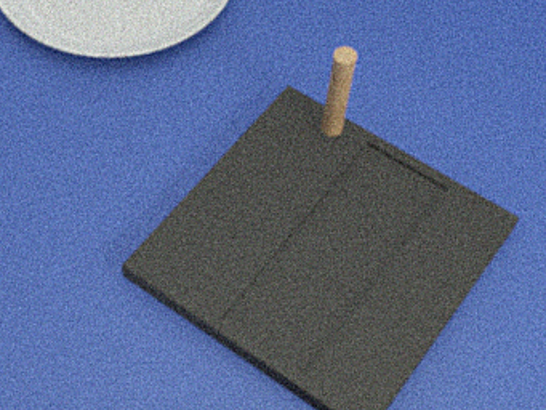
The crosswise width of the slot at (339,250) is 0.051 m.
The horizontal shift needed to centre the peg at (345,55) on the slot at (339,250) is 0.081 m.
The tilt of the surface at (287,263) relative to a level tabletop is 0°.
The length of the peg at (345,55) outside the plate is 0.062 m.
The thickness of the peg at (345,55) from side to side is 0.012 m.
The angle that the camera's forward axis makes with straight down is 33°.
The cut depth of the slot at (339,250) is 0.003 m.
